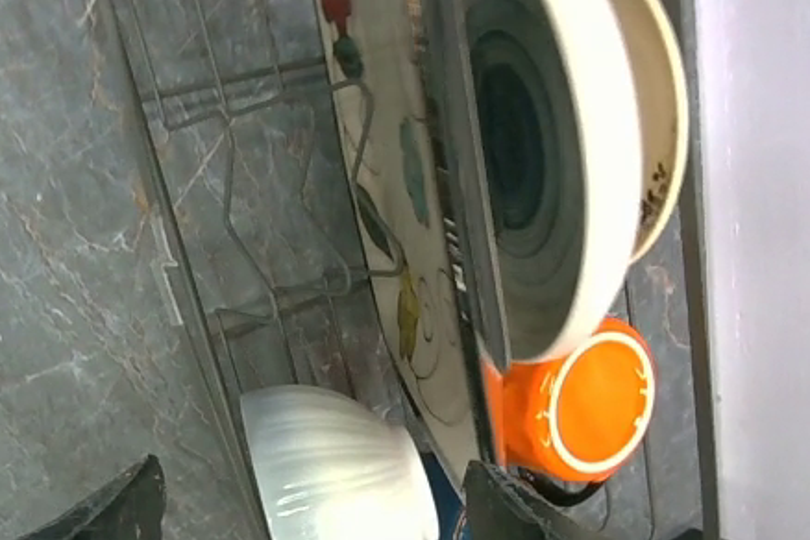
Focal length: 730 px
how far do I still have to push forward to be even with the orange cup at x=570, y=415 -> 0.127 metres along the approach axis.
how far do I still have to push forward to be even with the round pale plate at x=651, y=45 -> 0.199 metres along the approach axis.
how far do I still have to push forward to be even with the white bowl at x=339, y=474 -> 0.069 metres along the approach axis.
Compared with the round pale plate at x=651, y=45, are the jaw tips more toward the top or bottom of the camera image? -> The jaw tips are nearer the bottom of the camera image than the round pale plate at x=651, y=45.
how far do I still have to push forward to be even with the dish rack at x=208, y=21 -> 0.263 metres along the approach axis.
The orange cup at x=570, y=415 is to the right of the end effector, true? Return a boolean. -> true
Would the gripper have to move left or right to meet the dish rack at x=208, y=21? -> Should be left.
